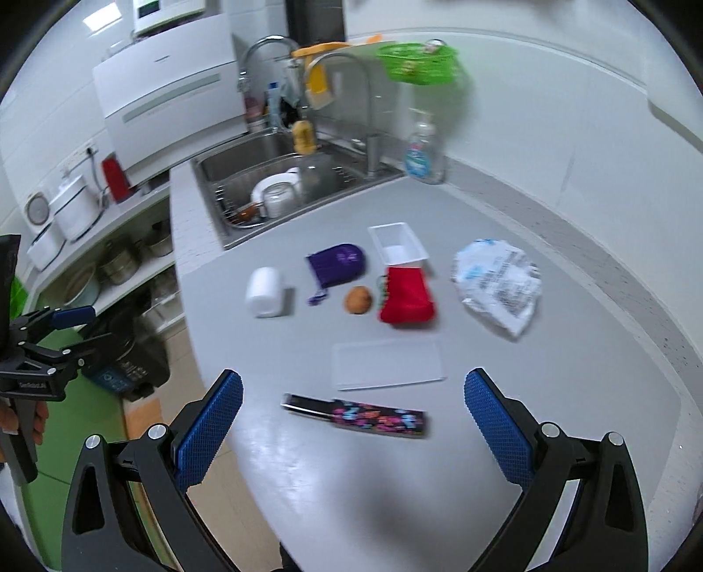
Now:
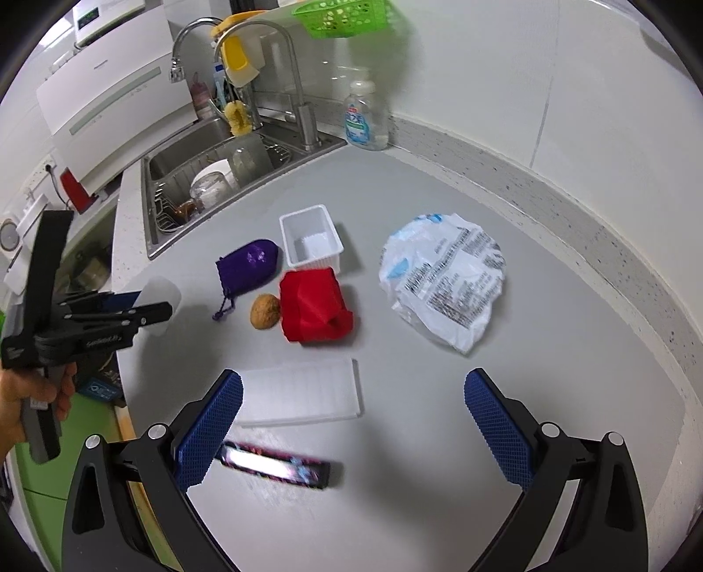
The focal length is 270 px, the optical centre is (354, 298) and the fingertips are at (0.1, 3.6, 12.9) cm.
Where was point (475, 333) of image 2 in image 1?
[522, 322]
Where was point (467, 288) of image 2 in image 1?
[517, 289]
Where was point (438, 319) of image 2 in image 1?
[499, 309]
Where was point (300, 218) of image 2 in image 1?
[386, 230]
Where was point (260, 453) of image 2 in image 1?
[366, 408]
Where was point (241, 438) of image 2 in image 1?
[347, 398]
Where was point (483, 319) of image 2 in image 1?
[528, 312]
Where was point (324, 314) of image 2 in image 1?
[423, 299]
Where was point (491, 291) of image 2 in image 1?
[534, 292]
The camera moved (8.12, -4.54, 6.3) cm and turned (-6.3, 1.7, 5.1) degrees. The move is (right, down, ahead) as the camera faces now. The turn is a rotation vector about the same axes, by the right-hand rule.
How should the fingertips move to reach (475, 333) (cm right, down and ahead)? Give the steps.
Same point in image 1: (522, 322)
Lens distortion: large, but it has little effect on this depth
Corrected for the turn = (522, 322) rotated by (6.3, -1.7, -5.1) degrees = (511, 278)
Disparity in y = 278 - 333 = -55 px
Pixels from centre = 278 - 298 = -20 px
Depth = (focal length * move down - pixels from centre * move ahead) / disparity = (270 * (-4.54) - (-20) * 6.3) / (-55) = (-1225.8 - (-126)) / (-55) = -1099.8 / (-55) = 20.0 cm
Right of the camera ~ 9.7 cm
Down from the camera ~ 2.8 cm
From the fingertips = (right, down, depth) - fingertips = (9.7, 2.8, 20.0) - (0.1, 3.6, 12.9) = (9.6, -0.8, 7.1) cm
Would the fingertips close on that exact spot? no
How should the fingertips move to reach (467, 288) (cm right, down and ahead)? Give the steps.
Same point in image 1: (517, 289)
Lens distortion: too large to triangulate
Depth ~ 19.2 cm
Right of the camera ~ 8.6 cm
Down from the camera ~ -0.8 cm
From the fingertips = (right, down, depth) - fingertips = (8.6, -0.8, 19.2) - (0.1, 3.6, 12.9) = (8.5, -4.4, 6.3) cm
Would the fingertips close on that exact spot? no
